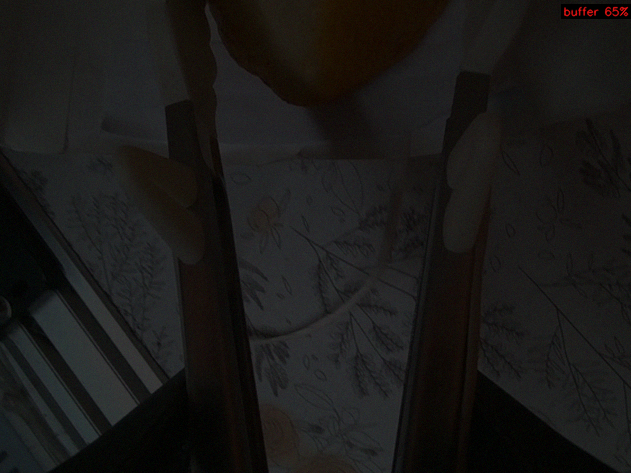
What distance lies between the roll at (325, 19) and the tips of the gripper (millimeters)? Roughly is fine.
about 84 millimetres
